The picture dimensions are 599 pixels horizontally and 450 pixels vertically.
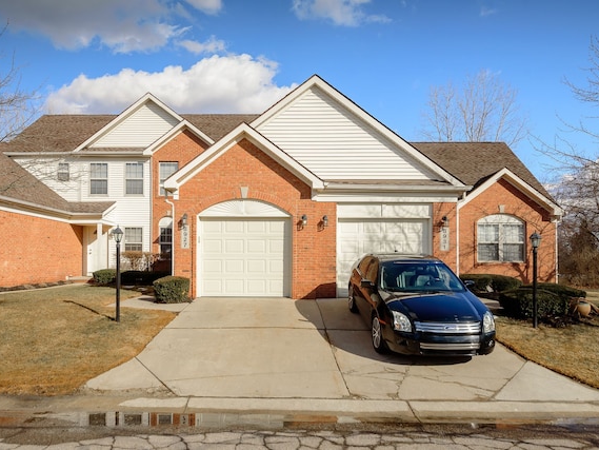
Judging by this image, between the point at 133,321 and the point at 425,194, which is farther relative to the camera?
the point at 425,194

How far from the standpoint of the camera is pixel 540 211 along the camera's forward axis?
56.5 ft

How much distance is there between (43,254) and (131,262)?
12.0 ft

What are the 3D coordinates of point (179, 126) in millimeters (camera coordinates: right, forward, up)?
(-5919, 20465, 4831)

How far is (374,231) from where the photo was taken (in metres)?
12.6

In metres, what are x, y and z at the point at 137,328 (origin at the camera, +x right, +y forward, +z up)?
(-3.43, 8.77, -2.18)

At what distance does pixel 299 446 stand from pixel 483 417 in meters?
2.45

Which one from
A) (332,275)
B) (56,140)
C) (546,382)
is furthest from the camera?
(56,140)

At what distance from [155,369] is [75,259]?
15.5m

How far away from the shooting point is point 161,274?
17094 millimetres

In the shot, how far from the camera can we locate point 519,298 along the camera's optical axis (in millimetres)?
9587

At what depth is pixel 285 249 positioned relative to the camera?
477 inches

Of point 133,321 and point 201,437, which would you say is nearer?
point 201,437

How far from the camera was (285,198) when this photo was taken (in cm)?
1200

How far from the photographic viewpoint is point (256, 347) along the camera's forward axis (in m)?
7.66

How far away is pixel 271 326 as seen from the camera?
9000 mm

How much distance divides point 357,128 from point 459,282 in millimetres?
7352

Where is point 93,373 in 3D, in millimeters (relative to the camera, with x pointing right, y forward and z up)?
(-3165, 6347, -2275)

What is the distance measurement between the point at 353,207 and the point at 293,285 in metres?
2.93

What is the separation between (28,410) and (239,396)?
8.51 ft

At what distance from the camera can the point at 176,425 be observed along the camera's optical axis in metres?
4.81

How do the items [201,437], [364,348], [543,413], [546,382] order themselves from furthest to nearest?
1. [364,348]
2. [546,382]
3. [543,413]
4. [201,437]

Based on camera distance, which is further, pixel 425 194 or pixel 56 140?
pixel 56 140
